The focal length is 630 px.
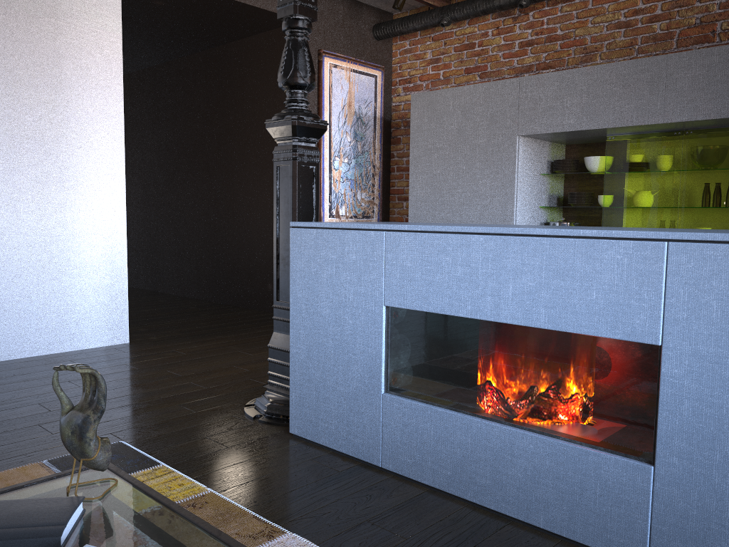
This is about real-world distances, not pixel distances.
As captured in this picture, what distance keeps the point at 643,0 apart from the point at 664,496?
3.90 meters

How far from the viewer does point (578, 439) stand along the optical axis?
1.67 meters

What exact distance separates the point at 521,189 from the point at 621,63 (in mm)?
1000

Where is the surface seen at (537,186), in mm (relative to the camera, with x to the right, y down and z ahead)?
(1233, -647, 4509)

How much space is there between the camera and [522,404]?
1785 mm

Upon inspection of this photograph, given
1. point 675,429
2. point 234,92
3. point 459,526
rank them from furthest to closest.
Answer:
1. point 234,92
2. point 459,526
3. point 675,429

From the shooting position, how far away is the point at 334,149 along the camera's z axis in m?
5.36

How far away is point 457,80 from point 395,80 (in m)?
0.71

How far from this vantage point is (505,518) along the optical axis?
183cm

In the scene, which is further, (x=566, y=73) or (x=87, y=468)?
(x=566, y=73)

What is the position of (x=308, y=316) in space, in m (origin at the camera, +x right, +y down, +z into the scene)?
(-0.21, 0.15, 2.36)

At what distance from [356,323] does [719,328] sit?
3.72 feet

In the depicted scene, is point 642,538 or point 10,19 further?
point 10,19

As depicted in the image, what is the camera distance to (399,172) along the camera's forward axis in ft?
19.4

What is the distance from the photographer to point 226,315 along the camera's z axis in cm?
538

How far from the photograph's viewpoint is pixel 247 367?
359 cm

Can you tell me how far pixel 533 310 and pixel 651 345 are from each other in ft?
1.02

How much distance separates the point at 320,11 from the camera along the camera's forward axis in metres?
5.20

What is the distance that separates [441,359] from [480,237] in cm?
41

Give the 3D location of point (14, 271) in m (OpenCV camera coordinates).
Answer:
(-2.03, -0.04, 3.67)

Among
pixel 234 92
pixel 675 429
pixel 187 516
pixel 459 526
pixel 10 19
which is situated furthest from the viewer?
pixel 234 92

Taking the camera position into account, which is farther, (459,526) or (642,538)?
(459,526)

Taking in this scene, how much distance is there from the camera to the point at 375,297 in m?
2.12
